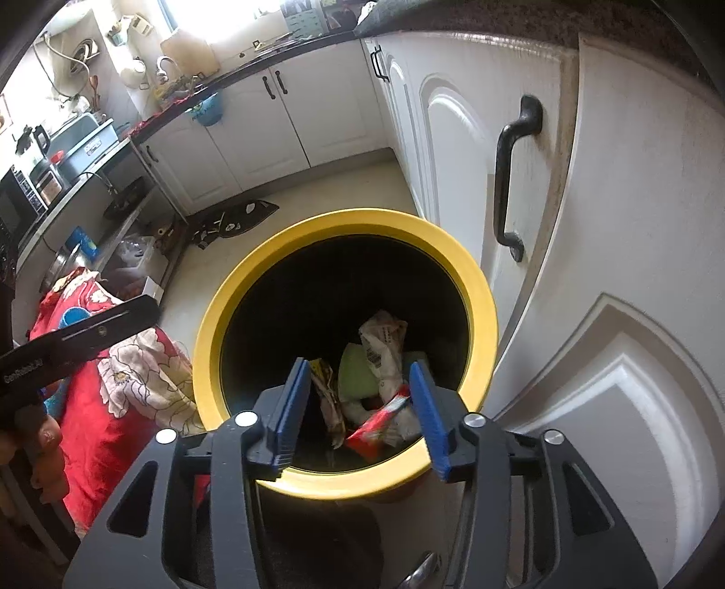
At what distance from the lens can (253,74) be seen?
0.856m

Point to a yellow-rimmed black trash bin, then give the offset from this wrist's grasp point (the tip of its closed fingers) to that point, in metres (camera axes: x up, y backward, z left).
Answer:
[205,349], offset (-0.014, -0.109, 0.152)

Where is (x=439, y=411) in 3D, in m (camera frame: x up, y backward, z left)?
(-0.037, -0.082, -0.025)

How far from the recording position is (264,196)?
1.425 m

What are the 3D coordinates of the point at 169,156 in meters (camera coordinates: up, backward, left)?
(0.765, -1.090, 1.031)

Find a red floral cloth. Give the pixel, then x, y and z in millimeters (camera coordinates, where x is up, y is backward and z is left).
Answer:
(136,376), at (-70, -181, 200)

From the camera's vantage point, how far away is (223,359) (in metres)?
0.249

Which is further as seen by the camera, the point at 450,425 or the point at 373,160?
the point at 373,160

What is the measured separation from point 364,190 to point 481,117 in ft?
3.621

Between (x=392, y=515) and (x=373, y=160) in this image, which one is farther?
(x=373, y=160)

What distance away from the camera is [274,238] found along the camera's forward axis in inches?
11.76

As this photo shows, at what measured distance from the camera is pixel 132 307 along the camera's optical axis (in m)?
0.111

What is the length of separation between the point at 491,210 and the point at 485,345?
128 millimetres

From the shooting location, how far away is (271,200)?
4.602ft

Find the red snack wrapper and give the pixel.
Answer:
(379, 419)

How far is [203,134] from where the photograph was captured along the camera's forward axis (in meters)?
1.047

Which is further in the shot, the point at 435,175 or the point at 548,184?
the point at 435,175

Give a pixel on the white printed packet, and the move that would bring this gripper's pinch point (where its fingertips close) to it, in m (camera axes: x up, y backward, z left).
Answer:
(385, 345), offset (-0.023, -0.221, -0.031)

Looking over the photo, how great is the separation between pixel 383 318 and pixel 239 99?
1252 mm

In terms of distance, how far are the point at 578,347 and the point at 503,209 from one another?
9.8 cm

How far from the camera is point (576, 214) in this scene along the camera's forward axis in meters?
0.102
